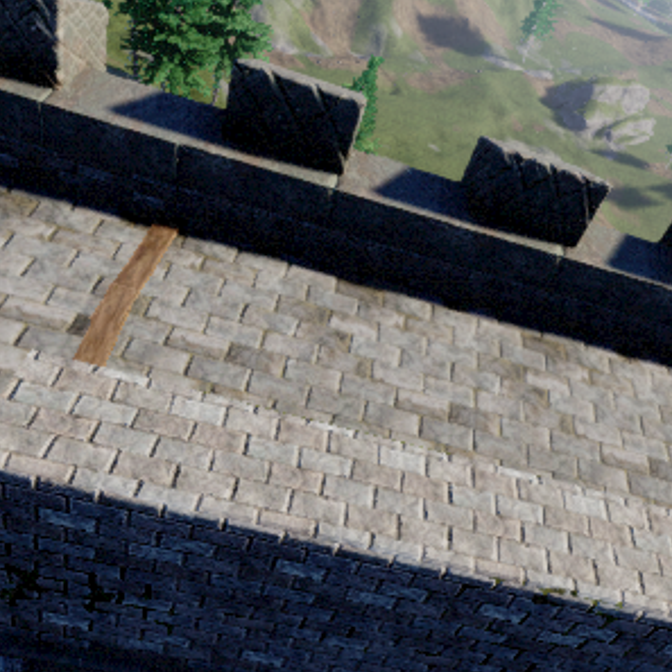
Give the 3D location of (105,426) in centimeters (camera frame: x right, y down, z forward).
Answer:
(-150, 59, 520)

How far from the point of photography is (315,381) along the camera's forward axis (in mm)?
7262

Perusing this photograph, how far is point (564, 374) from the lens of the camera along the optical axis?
26.8ft

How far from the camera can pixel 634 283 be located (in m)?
8.09

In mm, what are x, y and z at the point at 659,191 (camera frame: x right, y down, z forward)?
(35672, -15942, 74432)

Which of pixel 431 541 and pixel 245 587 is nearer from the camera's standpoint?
pixel 431 541

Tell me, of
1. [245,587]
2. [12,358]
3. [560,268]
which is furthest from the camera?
[560,268]

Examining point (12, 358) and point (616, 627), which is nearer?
point (616, 627)

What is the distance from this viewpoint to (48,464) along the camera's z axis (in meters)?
4.93

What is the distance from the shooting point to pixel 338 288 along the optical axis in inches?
327

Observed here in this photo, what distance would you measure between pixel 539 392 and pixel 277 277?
3.19m

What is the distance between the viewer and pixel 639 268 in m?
8.20

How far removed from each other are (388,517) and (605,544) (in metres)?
1.73

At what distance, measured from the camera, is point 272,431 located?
215 inches

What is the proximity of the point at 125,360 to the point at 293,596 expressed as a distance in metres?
2.72

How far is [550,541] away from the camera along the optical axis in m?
5.30

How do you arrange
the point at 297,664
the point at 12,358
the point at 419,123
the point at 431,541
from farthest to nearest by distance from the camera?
the point at 419,123 > the point at 12,358 > the point at 297,664 > the point at 431,541

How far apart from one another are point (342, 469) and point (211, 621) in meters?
1.68

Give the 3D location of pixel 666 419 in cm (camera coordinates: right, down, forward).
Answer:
(389, 98, 806)

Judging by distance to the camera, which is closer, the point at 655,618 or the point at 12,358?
the point at 655,618

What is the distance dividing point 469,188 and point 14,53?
490cm

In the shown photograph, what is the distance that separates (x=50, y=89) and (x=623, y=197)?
2918 inches

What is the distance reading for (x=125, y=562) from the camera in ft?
17.9
